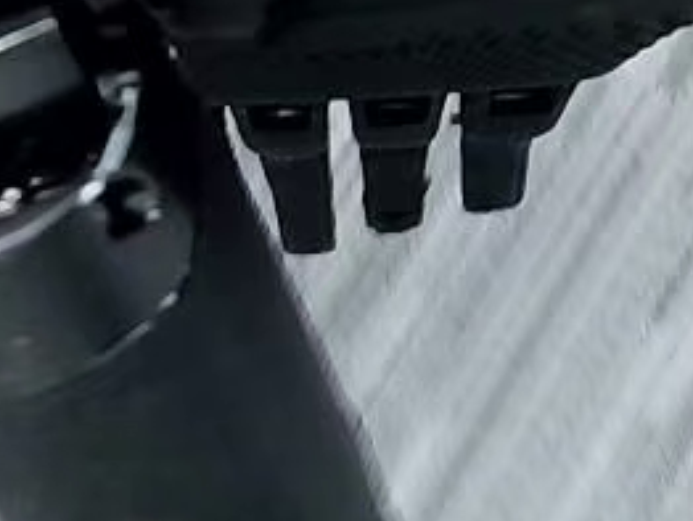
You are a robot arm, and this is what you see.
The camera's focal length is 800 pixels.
Guess how far point (456, 33) is from the lens. [inches] Tell me briefly.

Point (456, 33) has a depth from the camera of 3 inches.

the camera and point (659, 191) more than 20 inches apart? Yes or no?

yes

Is point (242, 413) nearer the camera than point (398, 30), or is it the reverse? Tell me briefly.

Of the two, point (242, 413) and point (398, 30), the one nearest the camera is point (398, 30).

What's the distance from my viewpoint to point (667, 429)? [inches] Tell me briefly.

From the viewpoint of this photo, point (667, 429) is 28 inches away.

How far does point (659, 14) lie from the point of view of this shot? [inches] Tell me briefly.

From the viewpoint of this photo, point (659, 14) is 3 inches away.

distance from camera to point (488, 297)? [inches] Tell me briefly.

The distance from the camera to point (488, 297) is 30 inches.

